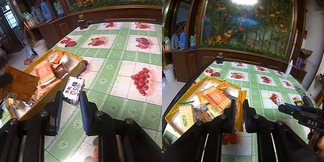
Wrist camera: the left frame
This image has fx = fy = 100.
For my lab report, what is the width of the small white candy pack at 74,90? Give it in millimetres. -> Looks like 19 millimetres.
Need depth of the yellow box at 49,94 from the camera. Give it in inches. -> Roughly 10.5 inches from the viewpoint.
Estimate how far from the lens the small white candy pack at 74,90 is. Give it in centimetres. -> The depth is 12.0 centimetres.
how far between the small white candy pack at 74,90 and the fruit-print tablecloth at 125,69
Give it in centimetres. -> It's about 21.7 centimetres.
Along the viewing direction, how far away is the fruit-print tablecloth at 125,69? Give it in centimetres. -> Around 26.9 centimetres.
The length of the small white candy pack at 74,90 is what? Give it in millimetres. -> That's around 32 millimetres.
